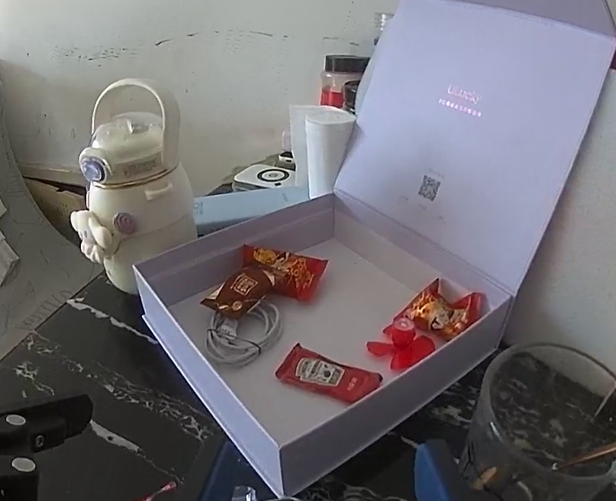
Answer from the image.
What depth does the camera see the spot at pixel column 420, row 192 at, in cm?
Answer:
40 centimetres.
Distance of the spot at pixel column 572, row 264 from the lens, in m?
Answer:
0.32 metres.
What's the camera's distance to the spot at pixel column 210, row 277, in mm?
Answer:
430 millimetres.
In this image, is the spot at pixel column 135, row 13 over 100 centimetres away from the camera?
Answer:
No.
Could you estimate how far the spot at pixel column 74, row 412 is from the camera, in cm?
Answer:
16 centimetres.
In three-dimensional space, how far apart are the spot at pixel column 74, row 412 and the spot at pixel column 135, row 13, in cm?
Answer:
76 centimetres.
